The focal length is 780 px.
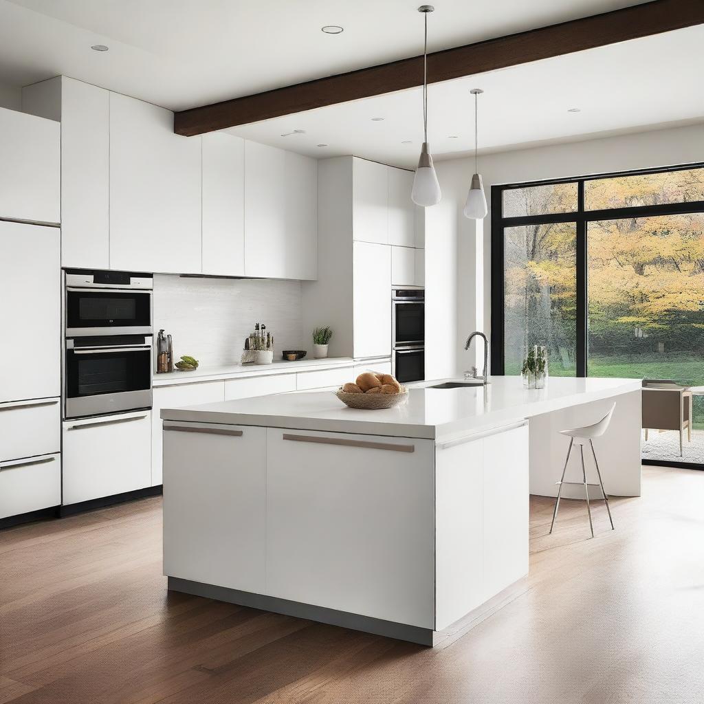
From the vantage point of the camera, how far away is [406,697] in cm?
251

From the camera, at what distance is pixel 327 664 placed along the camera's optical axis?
2.76 m

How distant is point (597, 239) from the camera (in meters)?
7.05

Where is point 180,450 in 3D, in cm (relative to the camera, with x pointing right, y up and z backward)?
(-75, -43, -344)

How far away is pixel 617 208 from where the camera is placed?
22.7 feet

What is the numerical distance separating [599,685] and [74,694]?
171 cm

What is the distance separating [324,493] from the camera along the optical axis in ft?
10.1

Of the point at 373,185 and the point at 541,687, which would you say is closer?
the point at 541,687

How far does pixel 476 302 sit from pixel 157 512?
389 centimetres

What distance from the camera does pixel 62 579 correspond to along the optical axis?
3732mm

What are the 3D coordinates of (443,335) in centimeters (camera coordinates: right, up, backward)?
(90, 17, -770)

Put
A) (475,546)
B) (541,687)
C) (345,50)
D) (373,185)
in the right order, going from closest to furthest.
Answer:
(541,687), (475,546), (345,50), (373,185)

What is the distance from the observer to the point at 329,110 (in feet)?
18.2

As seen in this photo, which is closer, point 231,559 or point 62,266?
point 231,559

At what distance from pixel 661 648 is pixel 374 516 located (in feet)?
3.79

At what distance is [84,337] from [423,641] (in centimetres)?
310

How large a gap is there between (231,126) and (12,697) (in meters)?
3.98

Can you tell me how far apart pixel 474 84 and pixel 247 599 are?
351cm

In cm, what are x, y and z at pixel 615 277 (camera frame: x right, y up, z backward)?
(233, 66, -695)

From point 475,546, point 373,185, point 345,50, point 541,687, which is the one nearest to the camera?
point 541,687

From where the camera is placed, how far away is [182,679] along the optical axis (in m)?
2.63

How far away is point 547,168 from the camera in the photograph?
7.17 meters

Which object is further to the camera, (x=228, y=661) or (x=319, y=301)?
(x=319, y=301)
